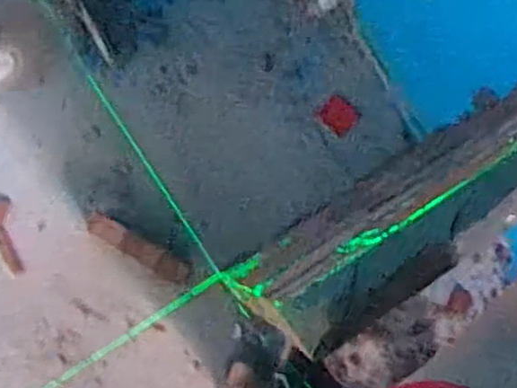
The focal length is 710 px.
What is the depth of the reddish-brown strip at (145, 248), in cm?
144.2
